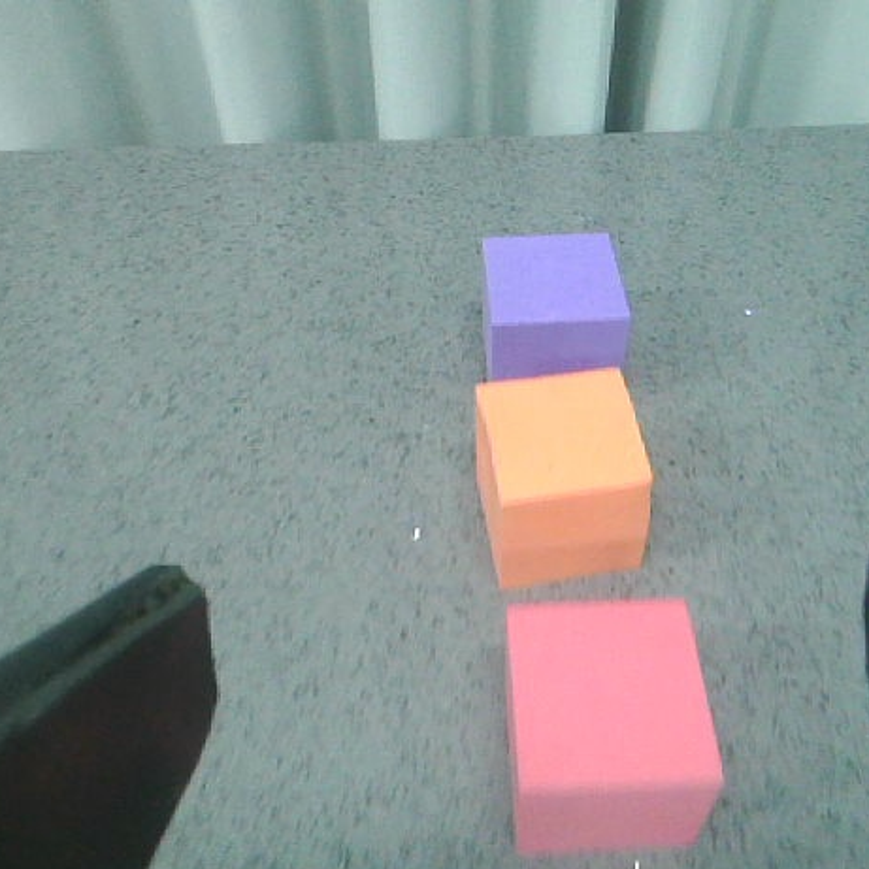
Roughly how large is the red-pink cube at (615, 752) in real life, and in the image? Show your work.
Real size ≈ 7.9 cm
Endpoints: (608, 601), (620, 848)
Apparent size = √((620 − 608)² + (848 − 601)²) = 247 px
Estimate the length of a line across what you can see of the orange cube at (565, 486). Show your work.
Real size ≈ 8.0 cm
Endpoints: (548, 376), (580, 574)
Apparent size = √((580 − 548)² + (574 − 376)²) = 201 px
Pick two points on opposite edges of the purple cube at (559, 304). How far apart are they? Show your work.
Real size ≈ 6.1 cm
Endpoints: (485, 308), (626, 302)
Apparent size = √((626 − 485)² + (308 − 302)²) = 141 px
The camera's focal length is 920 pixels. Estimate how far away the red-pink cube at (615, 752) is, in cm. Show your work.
Distance from the camera = focal length × real size ÷ apparent size = 920 × 7.9 ÷ 247 = 29.4 cm
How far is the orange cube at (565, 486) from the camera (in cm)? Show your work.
Distance from the camera = focal length × real size ÷ apparent size = 920 × 8.0 ÷ 201 = 36.6 cm
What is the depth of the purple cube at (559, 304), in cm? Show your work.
Distance from the camera = focal length × real size ÷ apparent size = 920 × 6.1 ÷ 141 = 39.8 cm
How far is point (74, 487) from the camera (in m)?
0.399
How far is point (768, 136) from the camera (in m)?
0.604
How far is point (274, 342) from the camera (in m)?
0.462
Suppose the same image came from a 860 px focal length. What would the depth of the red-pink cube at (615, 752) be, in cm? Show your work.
Distance from the camera = focal length × real size ÷ apparent size = 860 × 7.9 ÷ 247 = 27.5 cm
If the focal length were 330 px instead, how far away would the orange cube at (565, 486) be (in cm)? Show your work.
Distance from the camera = focal length × real size ÷ apparent size = 330 × 8.0 ÷ 201 = 13.1 cm
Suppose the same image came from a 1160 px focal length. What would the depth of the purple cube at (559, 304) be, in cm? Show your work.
Distance from the camera = focal length × real size ÷ apparent size = 1160 × 6.1 ÷ 141 = 50.2 cm
